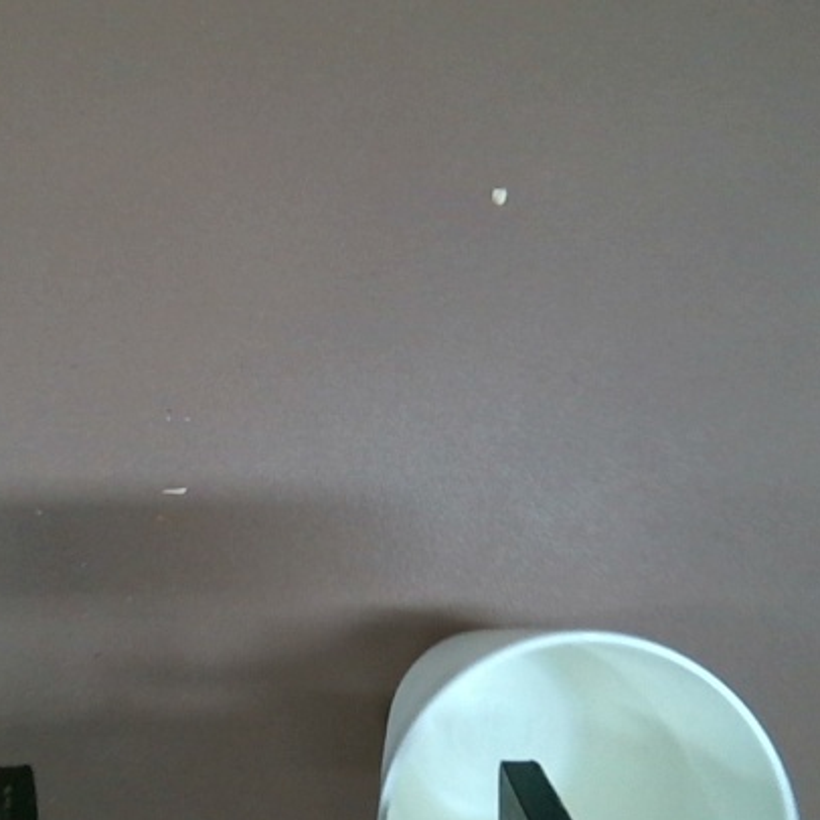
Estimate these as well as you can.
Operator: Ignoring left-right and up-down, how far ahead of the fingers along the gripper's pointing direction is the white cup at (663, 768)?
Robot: 3 cm.
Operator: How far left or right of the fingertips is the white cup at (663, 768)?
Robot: 10 cm right.
